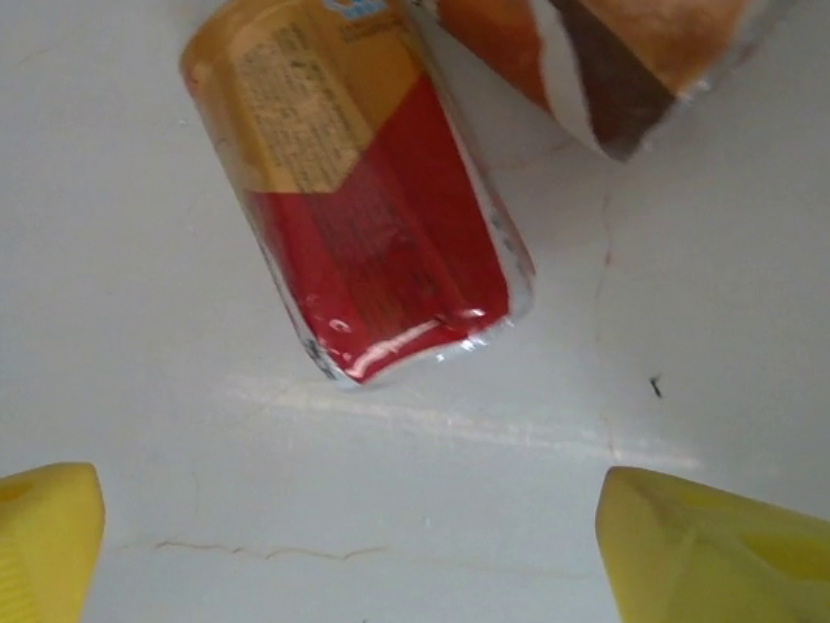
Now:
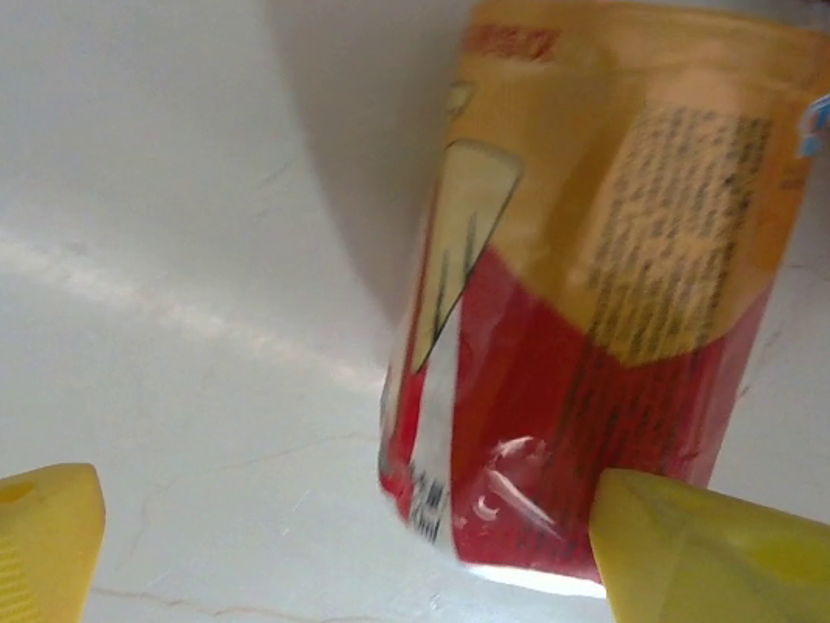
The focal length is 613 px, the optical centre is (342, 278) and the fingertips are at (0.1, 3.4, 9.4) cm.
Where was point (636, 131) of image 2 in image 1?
[237, 79]
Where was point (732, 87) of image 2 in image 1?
[258, 26]
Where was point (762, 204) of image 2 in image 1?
[332, 59]
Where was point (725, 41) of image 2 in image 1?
[239, 10]
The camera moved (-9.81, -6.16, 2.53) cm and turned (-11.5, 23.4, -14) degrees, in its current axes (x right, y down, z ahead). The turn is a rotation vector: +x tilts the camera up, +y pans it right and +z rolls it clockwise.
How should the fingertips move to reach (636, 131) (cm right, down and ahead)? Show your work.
In image 1: (237, 79)
Lens distortion: small
Without the rotation = (237, 79) rotated by (11.5, -23.4, 14) degrees = (5, -179)
Parallax in x = 5 - 636 = -631 px
Pixels from centre = 5 - 342 = -337 px
Depth = (focal length * move right - pixels from centre * move ahead) / parallax = (613 * (-9.81) - (-337) * 2.53) / (-631) = (-6013.53 - (-852.61)) / (-631) = -5160.92 / (-631) = 8.2 cm
Right of the camera = (x - centre x) * depth / focal length = (636 - 342) * 8.2 / 613 = 3.9 cm
Down from the camera = (y - centre y) * depth / focal length = (131 - 278) * 8.2 / 613 = -2.0 cm
From the fingertips = (right, down, depth) - fingertips = (3.9, -2.0, 8.2) - (0.1, 3.4, 9.4) = (3.8, -5.4, -1.2) cm
Between the fingers? no
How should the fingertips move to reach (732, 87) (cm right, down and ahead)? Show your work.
In image 1: (258, 26)
Lens distortion: small
Without the rotation = (258, 26) rotated by (11.5, -23.4, 14) degrees = (48, -237)
Parallax in x = 48 - 732 = -684 px
Pixels from centre = 48 - 342 = -294 px
Depth = (focal length * move right - pixels from centre * move ahead) / parallax = (613 * (-9.81) - (-294) * 2.53) / (-684) = (-6013.53 - (-743.82)) / (-684) = -5269.71 / (-684) = 7.7 cm
Right of the camera = (x - centre x) * depth / focal length = (732 - 342) * 7.7 / 613 = 4.9 cm
Down from the camera = (y - centre y) * depth / focal length = (87 - 278) * 7.7 / 613 = -2.4 cm
From the fingertips = (right, down, depth) - fingertips = (4.9, -2.4, 7.7) - (0.1, 3.4, 9.4) = (4.8, -5.8, -1.7) cm
Between the fingers? no
